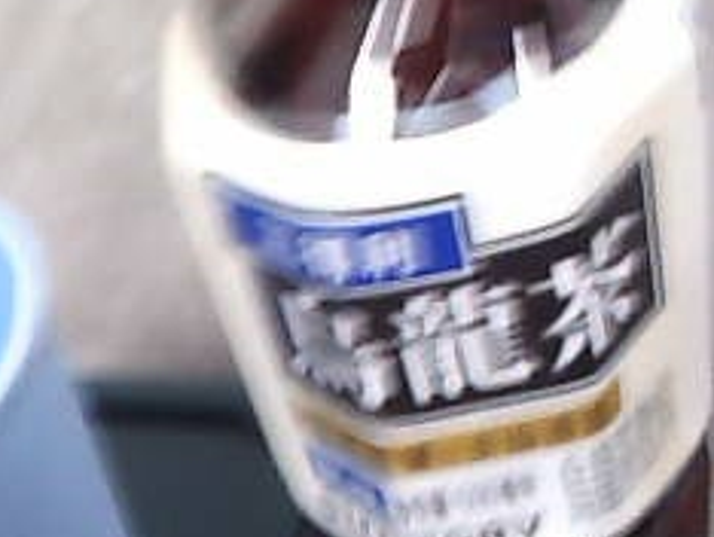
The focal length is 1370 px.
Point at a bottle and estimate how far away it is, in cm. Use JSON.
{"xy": [434, 117], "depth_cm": 13.7}
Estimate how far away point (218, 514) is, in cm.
32.2
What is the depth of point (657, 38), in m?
0.142
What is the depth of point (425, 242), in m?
0.143
